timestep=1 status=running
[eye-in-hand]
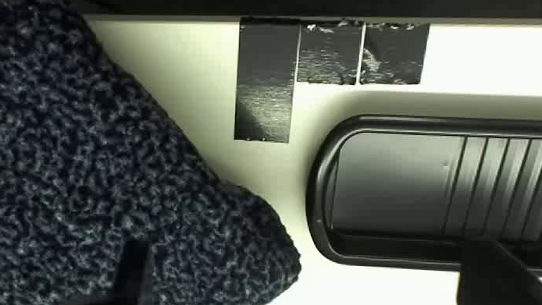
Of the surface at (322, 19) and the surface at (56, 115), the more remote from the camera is the surface at (322, 19).
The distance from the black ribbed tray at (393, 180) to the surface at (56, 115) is 0.301 metres.
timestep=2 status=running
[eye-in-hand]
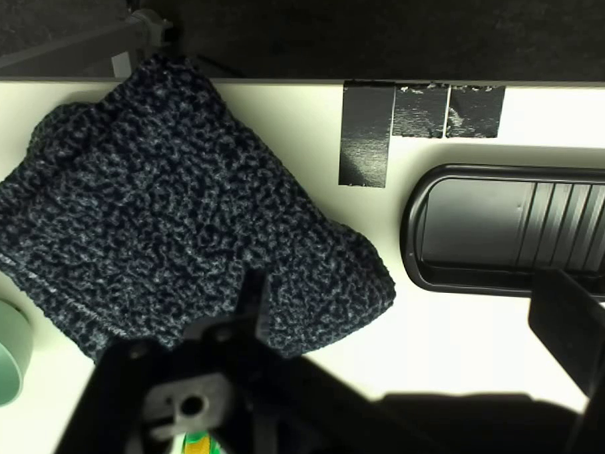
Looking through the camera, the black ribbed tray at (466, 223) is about 0.522 metres away.
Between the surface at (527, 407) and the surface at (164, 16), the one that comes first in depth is the surface at (527, 407).
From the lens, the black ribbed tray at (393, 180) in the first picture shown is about 0.538 metres away.
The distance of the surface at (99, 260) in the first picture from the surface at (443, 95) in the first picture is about 0.315 metres.
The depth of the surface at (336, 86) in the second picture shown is 0.475 metres.
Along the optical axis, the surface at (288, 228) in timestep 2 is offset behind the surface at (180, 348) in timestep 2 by 0.313 metres.
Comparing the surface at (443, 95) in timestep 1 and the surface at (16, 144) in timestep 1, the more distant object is the surface at (443, 95) in timestep 1.
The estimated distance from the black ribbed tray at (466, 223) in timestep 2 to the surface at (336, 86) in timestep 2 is 0.200 metres.
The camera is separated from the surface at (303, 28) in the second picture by 1.232 metres.
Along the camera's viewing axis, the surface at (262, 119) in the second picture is 0.500 metres out.
